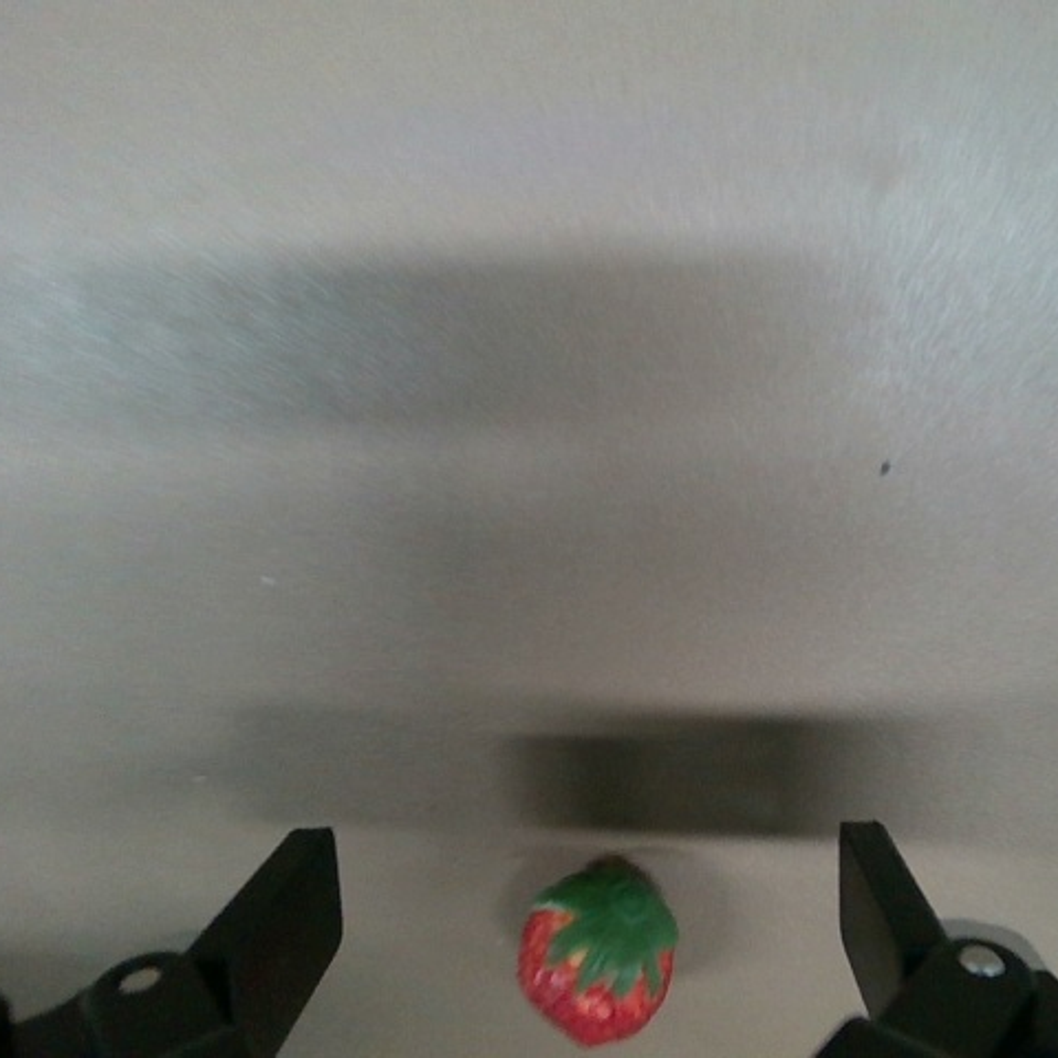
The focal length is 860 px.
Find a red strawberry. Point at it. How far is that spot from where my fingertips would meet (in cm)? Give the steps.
Where the fingertips would meet: pixel (590, 843), depth ≈ 16.4 cm
Red strawberry: pixel (600, 931), depth ≈ 16.7 cm
Forward = object depth - fingertip depth = 16.7 - 16.4 = 0.3 cm
Right of the fingertips ≈ 0.2 cm
Down from the fingertips ≈ 1.9 cm
Distance = √(forward² + right² + down²) = √(0.3² + 0.2² + 1.9²) = 1.9 cm
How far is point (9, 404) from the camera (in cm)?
16.9
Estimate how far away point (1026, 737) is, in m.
0.17
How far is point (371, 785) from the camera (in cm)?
18.4
